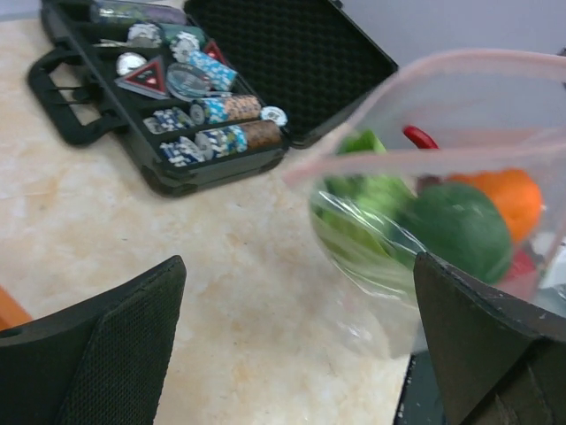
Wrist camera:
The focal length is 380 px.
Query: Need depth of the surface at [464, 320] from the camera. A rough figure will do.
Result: Approximately 10 centimeters.
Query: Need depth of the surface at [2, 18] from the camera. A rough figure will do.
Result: Approximately 53 centimeters.
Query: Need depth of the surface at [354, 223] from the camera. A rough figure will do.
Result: Approximately 23 centimeters.
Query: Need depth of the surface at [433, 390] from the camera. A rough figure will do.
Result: Approximately 48 centimeters.
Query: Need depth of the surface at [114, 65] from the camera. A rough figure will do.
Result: Approximately 51 centimeters.
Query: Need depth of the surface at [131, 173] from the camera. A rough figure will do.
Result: Approximately 47 centimeters.
